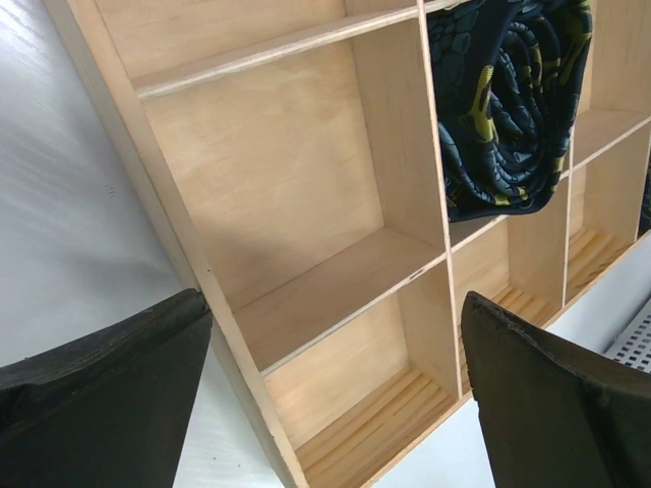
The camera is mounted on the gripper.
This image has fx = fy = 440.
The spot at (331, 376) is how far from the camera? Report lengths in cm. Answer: 26.6 cm
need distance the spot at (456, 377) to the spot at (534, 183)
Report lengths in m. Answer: 0.118 m
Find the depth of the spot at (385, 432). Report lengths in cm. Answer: 26.2 cm
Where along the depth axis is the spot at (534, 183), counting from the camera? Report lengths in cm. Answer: 22.7 cm
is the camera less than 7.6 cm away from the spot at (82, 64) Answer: no
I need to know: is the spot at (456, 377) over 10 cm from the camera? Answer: yes
